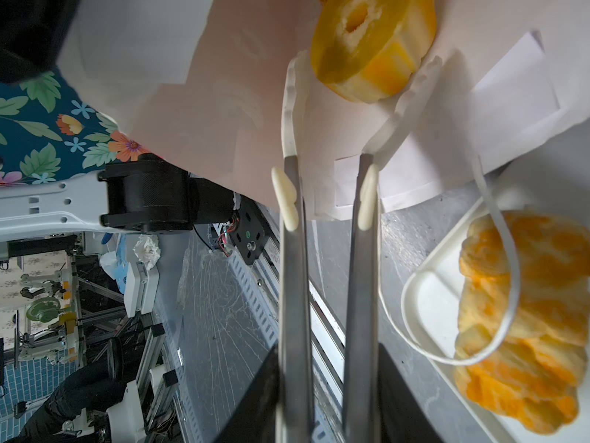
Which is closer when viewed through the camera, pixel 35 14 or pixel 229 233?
pixel 35 14

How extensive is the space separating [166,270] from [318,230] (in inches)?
21.49

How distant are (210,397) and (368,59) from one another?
0.582m

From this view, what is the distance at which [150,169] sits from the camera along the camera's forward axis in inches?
12.02

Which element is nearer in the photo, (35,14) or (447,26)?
(35,14)

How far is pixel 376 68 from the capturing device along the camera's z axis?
0.140 metres

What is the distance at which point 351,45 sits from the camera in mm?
143

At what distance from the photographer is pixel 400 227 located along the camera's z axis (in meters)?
0.209

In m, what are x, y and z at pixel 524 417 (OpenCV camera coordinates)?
(0.121, 0.097, 0.118)

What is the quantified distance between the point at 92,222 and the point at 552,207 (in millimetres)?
409

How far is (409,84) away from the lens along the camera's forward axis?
15.1 centimetres

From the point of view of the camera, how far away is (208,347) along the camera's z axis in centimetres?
50.8

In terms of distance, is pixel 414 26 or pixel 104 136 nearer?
pixel 414 26

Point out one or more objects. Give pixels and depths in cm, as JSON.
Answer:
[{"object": "braided roll", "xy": [523, 318], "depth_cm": 11.3}, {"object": "fluted bun", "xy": [374, 50], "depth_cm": 13.4}, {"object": "tray", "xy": [434, 306], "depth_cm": 18.7}]

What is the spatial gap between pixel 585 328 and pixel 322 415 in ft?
0.438

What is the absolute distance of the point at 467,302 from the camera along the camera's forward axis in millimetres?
138

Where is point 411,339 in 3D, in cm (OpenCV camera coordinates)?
(10.0, 9.4, 20.3)

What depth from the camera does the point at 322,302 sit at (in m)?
0.285
